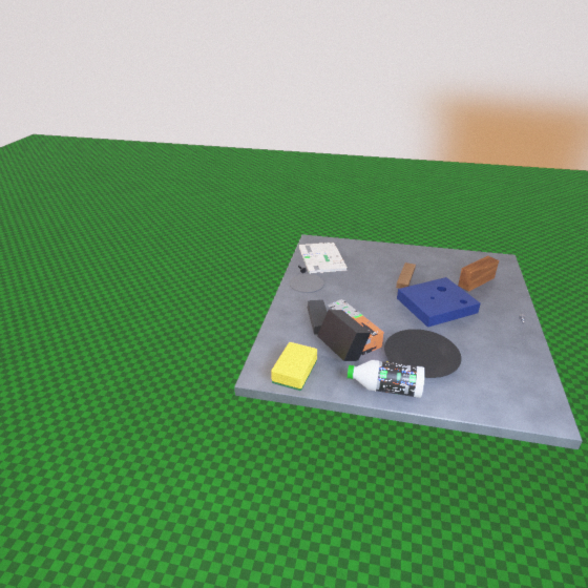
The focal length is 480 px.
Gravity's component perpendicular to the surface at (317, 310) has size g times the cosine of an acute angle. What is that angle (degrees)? roughly 0 deg
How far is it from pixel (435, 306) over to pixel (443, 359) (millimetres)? roughly 188 mm
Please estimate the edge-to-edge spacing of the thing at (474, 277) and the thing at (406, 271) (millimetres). roughly 137 mm
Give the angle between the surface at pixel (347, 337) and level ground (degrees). roughly 67 deg
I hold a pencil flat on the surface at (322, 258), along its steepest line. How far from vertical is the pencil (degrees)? roughly 90 deg
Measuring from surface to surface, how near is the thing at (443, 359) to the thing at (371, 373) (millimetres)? roughly 10 mm
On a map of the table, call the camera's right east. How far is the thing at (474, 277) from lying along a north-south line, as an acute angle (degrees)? roughly 53 deg
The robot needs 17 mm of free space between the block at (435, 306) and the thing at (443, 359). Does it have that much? yes
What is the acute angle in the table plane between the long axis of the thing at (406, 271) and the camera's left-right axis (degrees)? roughly 68 deg
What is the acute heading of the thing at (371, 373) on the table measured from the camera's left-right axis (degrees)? roughly 12 deg
